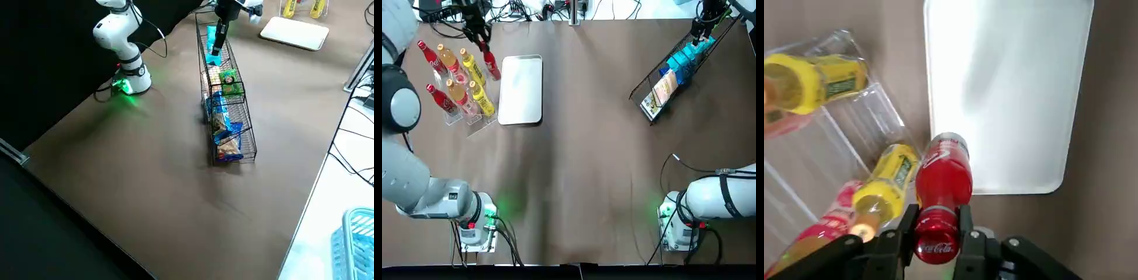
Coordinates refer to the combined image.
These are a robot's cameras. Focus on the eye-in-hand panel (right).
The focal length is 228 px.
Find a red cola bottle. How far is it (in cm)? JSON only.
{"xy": [945, 169], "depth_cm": 17.9}
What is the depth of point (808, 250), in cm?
26.0
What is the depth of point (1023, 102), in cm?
41.6
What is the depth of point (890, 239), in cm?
10.5
